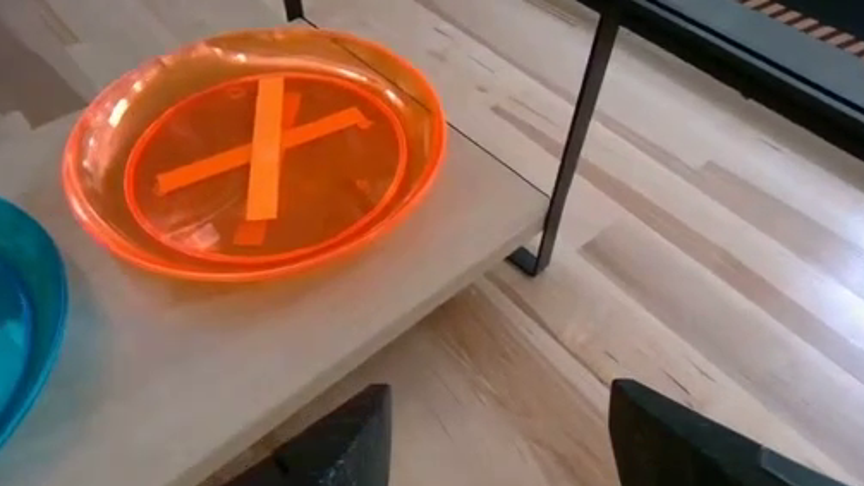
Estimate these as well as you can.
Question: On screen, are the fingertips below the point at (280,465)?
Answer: no

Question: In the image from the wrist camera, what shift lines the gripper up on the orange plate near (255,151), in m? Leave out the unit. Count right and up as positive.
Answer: [-0.097, +0.035]

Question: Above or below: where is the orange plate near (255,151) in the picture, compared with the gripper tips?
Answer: above

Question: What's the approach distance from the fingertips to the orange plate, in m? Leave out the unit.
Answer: 0.162

